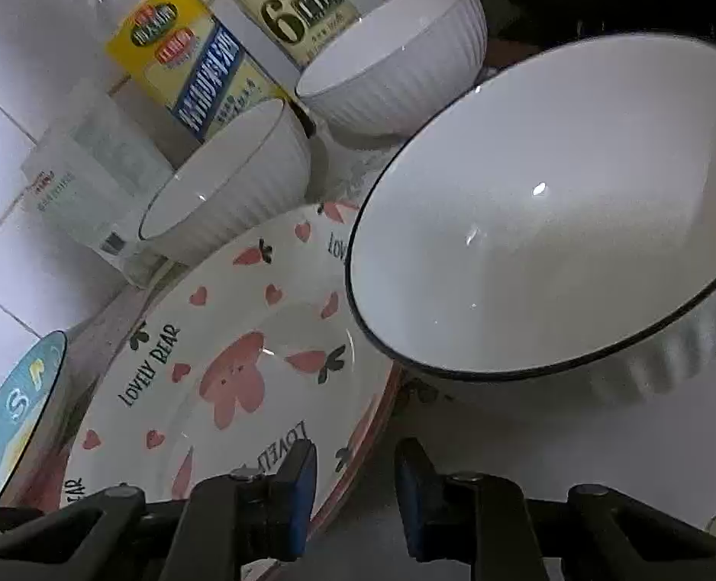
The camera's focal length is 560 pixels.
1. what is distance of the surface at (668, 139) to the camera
0.151 meters.
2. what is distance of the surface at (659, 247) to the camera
0.160 meters.
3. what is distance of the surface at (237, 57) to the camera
0.385 meters.
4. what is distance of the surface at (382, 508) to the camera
0.174 meters.
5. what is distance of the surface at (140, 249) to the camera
0.437 meters.
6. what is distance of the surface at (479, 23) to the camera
0.273 meters.
